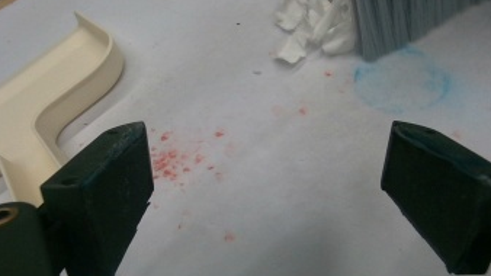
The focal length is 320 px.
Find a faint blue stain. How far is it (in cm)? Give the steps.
Location: (401, 84)
Opposite edges: (362, 98), (441, 68)
Size in pixels = √((441 - 362)² + (98 - 68)²) = 85 px
Actual size ≈ 4.3 cm
Depth = focal length × actual size / size in pixels = 320 × 4.3 / 85 = 16.2 cm
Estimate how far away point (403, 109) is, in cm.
15.0
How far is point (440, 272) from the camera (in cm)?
11.0
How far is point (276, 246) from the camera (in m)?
0.128
